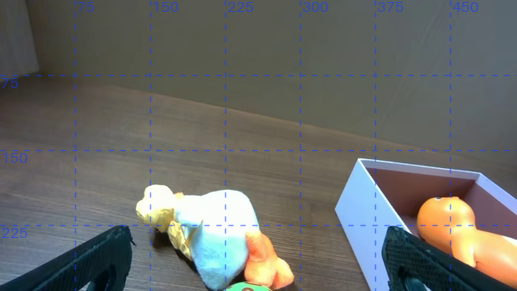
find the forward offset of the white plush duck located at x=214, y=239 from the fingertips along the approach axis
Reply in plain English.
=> Around 10.4 cm forward.
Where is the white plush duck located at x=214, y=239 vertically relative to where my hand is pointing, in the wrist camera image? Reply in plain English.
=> Approximately 10.6 cm down.
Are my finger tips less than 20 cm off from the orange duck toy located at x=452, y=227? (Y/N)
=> N.
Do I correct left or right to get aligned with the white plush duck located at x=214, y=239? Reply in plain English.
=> It's left for the white plush duck located at x=214, y=239.
